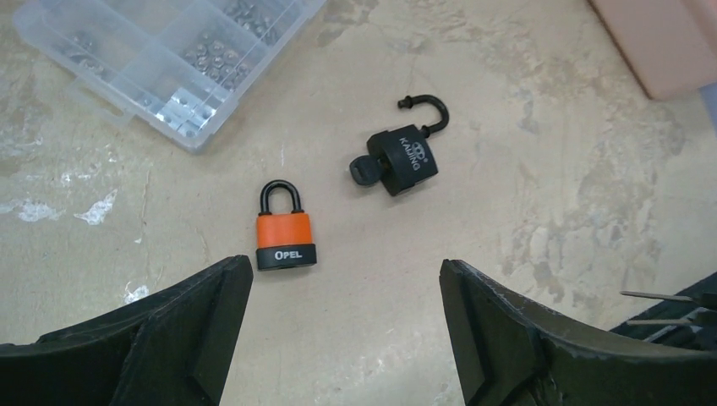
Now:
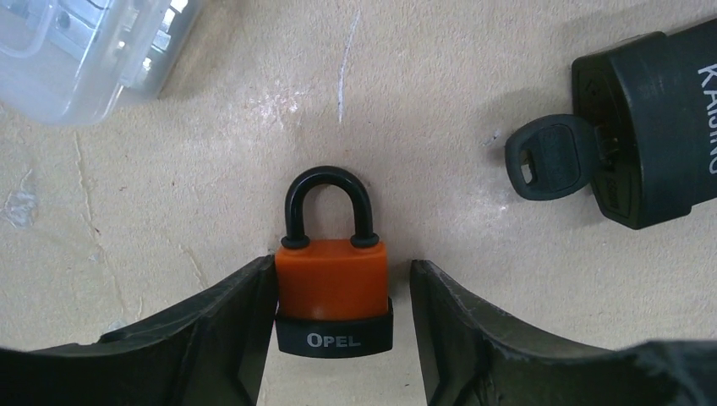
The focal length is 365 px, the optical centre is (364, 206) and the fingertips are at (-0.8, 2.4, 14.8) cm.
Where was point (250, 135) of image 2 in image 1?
[241, 171]
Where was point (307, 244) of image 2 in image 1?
[270, 213]
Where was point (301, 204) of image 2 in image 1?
[268, 196]
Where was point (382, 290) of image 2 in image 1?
[309, 231]
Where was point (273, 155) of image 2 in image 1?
[252, 179]
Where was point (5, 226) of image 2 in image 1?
[81, 223]
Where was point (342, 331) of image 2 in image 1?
[293, 247]
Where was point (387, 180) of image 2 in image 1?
[305, 189]
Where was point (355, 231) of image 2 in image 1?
[293, 208]
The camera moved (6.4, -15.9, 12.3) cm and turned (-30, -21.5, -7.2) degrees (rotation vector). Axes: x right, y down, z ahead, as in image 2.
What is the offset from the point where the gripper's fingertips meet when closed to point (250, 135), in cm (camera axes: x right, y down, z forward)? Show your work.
In image 1: (241, 171)
Lens distortion: small
Corrected for the turn = (241, 171) rotated by (30, 21.5, 7.2) degrees = (394, -57)
Parallax in y = -57 - 135 = -192 px
Pixels from centre = -57 - 206 = -263 px
Depth = (focal length · move down - pixels from centre · move ahead) / parallax = (365 · (-15.9) - (-263) · 12.3) / (-192) = (-5803.5 - (-3234.9)) / (-192) = -2568.6 / (-192) = 13.4 cm
Right of the camera = (x - centre x) · depth / focal length = (250 - 364) · 13.4 / 365 = -4.2 cm
Down from the camera = (y - centre y) · depth / focal length = (135 - 206) · 13.4 / 365 = -2.6 cm
From the fingertips = (right, down, depth) - fingertips = (-4.2, -2.6, 13.4) - (-0.8, 2.4, 14.8) = (-3.4, -5.0, -1.4) cm
Between the fingers? no
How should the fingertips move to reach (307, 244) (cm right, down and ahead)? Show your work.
In image 1: (270, 213)
Lens distortion: small
Corrected for the turn = (270, 213) rotated by (30, 21.5, 7.2) degrees = (422, 0)
Parallax in y = 0 - 244 = -244 px
Pixels from centre = 0 - 206 = -206 px
Depth = (focal length · move down - pixels from centre · move ahead) / parallax = (365 · (-15.9) - (-206) · 12.3) / (-244) = (-5803.5 - (-2533.8)) / (-244) = -3269.7 / (-244) = 13.4 cm
Right of the camera = (x - centre x) · depth / focal length = (307 - 364) · 13.4 / 365 = -2.1 cm
Down from the camera = (y - centre y) · depth / focal length = (244 - 206) · 13.4 / 365 = 1.4 cm
From the fingertips = (right, down, depth) - fingertips = (-2.1, 1.4, 13.4) - (-0.8, 2.4, 14.8) = (-1.3, -1.0, -1.4) cm
Between the fingers? maybe
